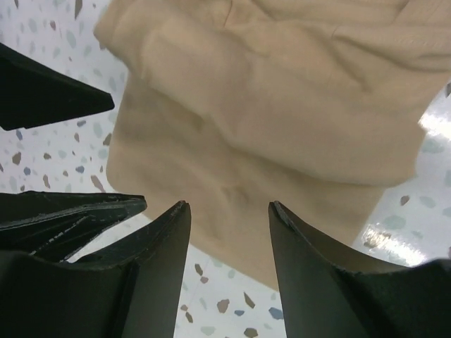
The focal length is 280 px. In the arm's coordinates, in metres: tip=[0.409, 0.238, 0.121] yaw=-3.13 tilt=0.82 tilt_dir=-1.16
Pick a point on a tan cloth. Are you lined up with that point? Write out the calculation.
Tan cloth: at (258, 101)
Where the gripper would land if lowered vertically: (273, 180)
Offset right in the picture ~ 0.001 m
Offset up in the picture ~ 0.060 m
Picture right, in the arm's axes = (cos(yaw), sin(yaw)) = (cos(-3.13), sin(-3.13)) = (-1.000, -0.012)
Picture up, in the arm's axes = (-sin(yaw), cos(yaw)) = (0.012, -1.000)
Move = offset right * picture right + offset up * picture up = 0.001 * (-1.000, -0.012) + 0.060 * (0.012, -1.000) = (0.000, -0.060) m
New position = tip + move = (0.409, 0.238) + (0.000, -0.060) = (0.409, 0.178) m
Length of the move = sqrt(0.000**2 + (-0.060)**2) = 0.060 m
Lined up (within 0.02 m)? 0.060 >= 0.02, so no
